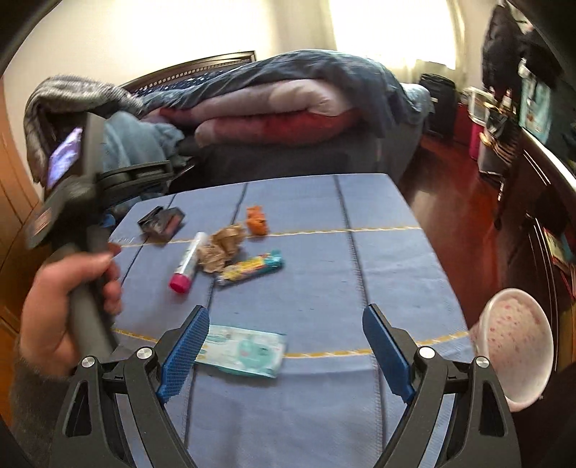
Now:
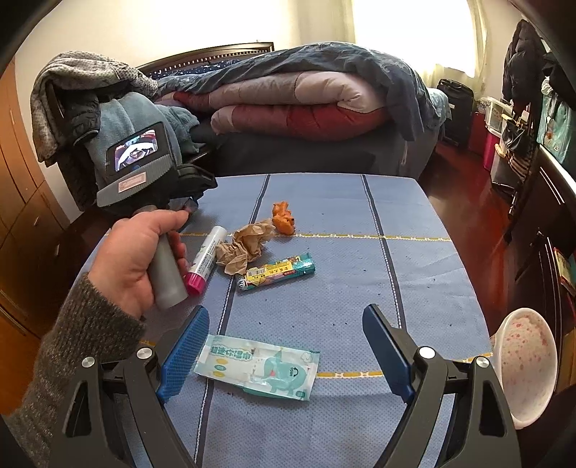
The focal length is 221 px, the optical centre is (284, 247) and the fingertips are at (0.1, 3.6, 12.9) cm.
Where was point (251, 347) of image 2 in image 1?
[227, 332]
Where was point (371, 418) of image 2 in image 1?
[339, 395]
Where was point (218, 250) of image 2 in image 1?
[199, 252]
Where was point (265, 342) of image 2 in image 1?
[240, 327]
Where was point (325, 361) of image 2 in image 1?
[294, 343]
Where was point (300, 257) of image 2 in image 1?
[270, 253]
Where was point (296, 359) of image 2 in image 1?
[265, 341]
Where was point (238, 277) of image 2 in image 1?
[216, 274]
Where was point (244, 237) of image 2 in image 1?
[220, 239]
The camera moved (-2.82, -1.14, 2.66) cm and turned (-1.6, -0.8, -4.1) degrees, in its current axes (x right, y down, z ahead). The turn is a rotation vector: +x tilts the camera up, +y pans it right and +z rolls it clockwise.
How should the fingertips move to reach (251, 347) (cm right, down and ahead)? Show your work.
Match in image 1: (227, 332)
Lens distortion: too large to triangulate
Estimated depth ~ 15.9 cm
Right of the camera ~ -2.6 cm
Down from the camera ~ 7.8 cm
Offset = (right, down, depth) - fingertips = (-2.6, 7.8, 15.9) - (0.1, 3.6, 12.9) = (-2.7, 4.2, 3.0) cm
If I closed now, would that point be between the fingertips? no
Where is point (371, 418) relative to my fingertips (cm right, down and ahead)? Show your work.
Match in image 1: (339, 395)
Lens distortion: too large to triangulate
Estimated depth ~ 11.9 cm
Right of the camera ~ 6.5 cm
Down from the camera ~ 12.9 cm
Offset = (right, down, depth) - fingertips = (6.5, 12.9, 11.9) - (0.1, 3.6, 12.9) = (6.4, 9.3, -1.0) cm
If I closed now, would that point be between the fingertips? no
